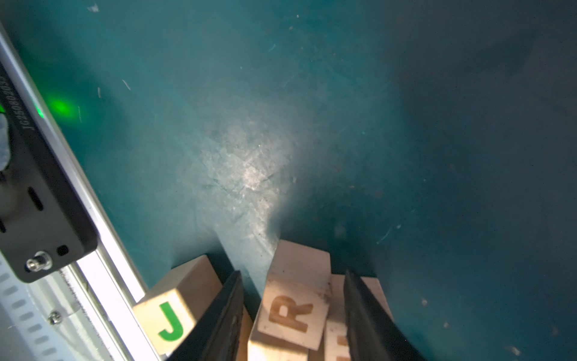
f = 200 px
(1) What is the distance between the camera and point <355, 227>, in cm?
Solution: 11.1 centimeters
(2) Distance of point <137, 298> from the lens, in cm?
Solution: 14.2 centimeters
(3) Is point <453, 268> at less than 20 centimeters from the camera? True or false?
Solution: True
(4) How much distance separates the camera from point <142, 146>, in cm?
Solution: 12.2 centimeters
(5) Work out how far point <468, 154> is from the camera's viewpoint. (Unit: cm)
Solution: 9.7 centimeters
